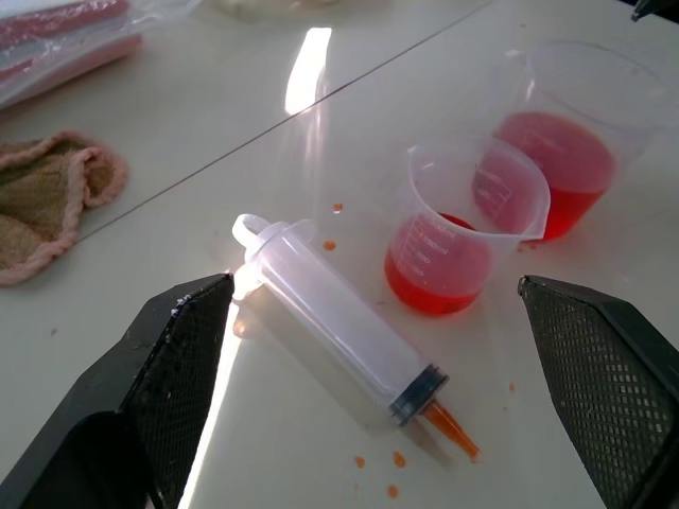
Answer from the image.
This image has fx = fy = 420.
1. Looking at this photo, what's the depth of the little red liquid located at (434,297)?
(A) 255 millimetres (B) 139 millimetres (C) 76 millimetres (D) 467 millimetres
A
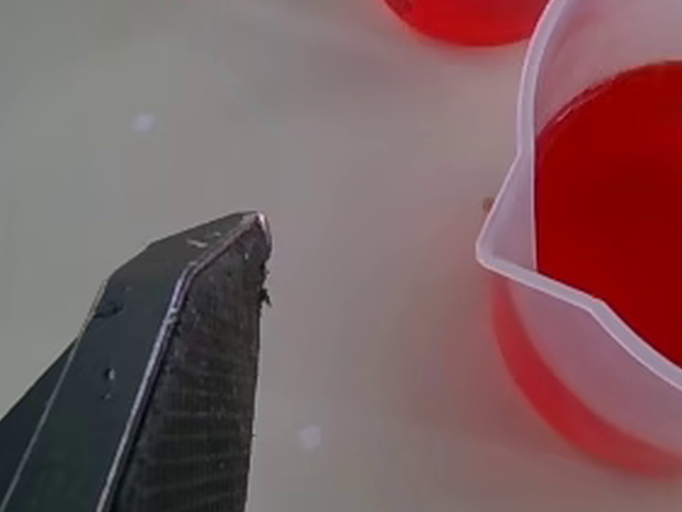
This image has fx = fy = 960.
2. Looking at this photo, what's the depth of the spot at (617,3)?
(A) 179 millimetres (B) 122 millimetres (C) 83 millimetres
A
